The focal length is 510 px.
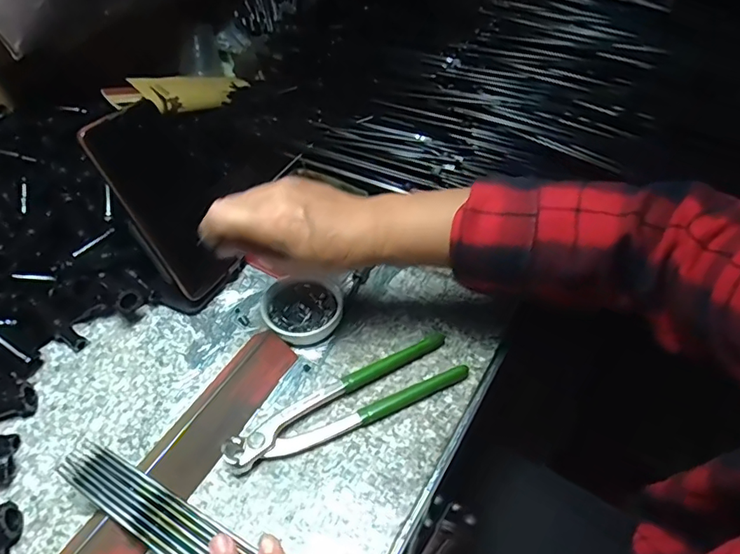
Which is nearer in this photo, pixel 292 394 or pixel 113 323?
pixel 292 394

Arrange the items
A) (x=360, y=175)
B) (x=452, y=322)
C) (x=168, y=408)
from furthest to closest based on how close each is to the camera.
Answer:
1. (x=360, y=175)
2. (x=452, y=322)
3. (x=168, y=408)

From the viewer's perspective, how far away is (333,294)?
473mm

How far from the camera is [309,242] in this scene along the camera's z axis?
350mm

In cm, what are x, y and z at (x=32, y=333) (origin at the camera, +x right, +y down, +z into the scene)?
(-30.4, 5.1, 45.8)

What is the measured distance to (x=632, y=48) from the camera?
1.688ft

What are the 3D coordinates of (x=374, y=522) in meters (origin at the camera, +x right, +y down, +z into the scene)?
(0.003, 0.169, 0.350)

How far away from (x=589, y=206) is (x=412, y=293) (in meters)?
0.205

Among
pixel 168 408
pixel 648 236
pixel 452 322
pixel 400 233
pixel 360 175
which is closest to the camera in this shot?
pixel 648 236

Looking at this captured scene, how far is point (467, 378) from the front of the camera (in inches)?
16.76

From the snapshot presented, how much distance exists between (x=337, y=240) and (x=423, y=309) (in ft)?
0.515

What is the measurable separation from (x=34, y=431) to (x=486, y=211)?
1.274ft

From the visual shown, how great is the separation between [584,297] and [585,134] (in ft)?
0.709

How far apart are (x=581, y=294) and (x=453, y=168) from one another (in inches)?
8.02

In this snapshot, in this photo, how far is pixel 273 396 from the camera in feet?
1.375

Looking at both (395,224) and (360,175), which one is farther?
(360,175)

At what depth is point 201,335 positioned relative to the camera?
0.467m

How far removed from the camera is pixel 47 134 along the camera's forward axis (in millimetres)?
550

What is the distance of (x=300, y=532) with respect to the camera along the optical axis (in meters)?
0.345

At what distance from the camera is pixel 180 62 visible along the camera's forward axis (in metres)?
0.717

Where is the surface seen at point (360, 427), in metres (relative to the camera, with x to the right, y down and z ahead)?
(-0.007, 0.117, 0.394)

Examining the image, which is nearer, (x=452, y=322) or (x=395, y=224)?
(x=395, y=224)

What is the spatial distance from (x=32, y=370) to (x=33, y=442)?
7.6cm
